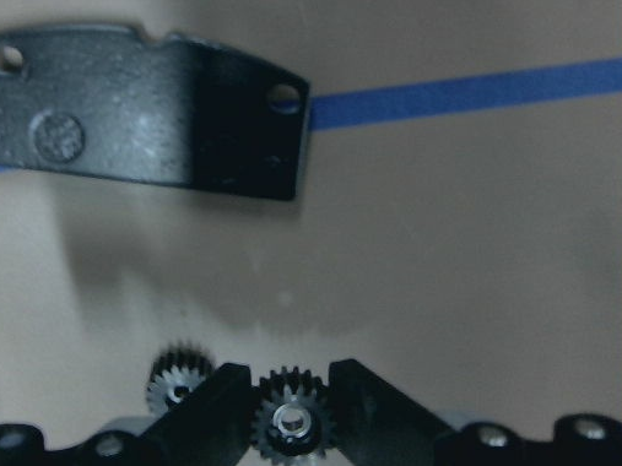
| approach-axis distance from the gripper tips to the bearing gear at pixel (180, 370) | 1.3 centimeters |
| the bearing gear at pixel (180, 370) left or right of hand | left |
